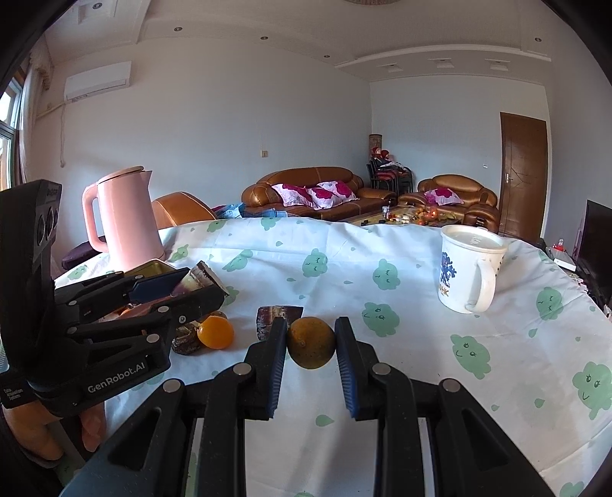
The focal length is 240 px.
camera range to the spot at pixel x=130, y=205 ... 37 cm
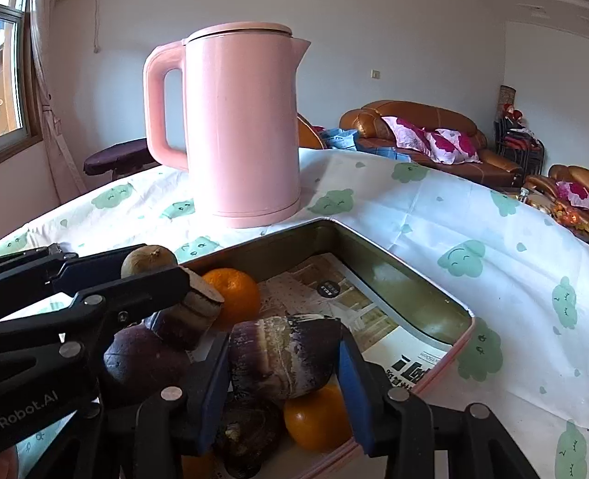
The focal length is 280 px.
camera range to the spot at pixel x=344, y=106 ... 250 cm
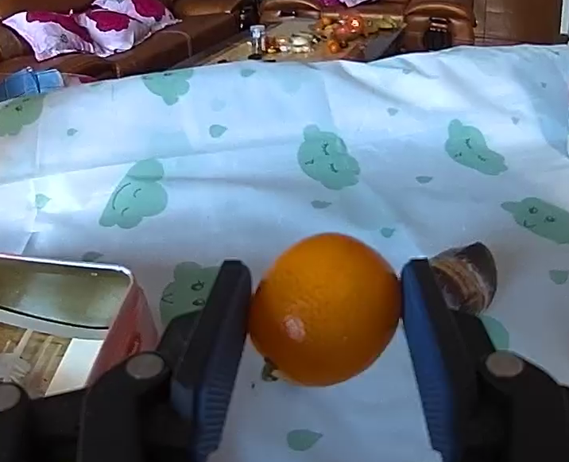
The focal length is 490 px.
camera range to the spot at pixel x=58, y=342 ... 23 cm
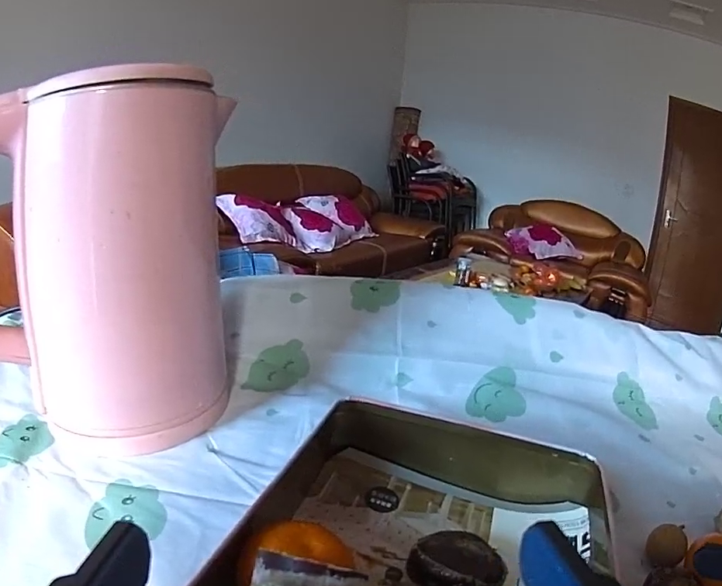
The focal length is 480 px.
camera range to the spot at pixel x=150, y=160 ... 23 cm
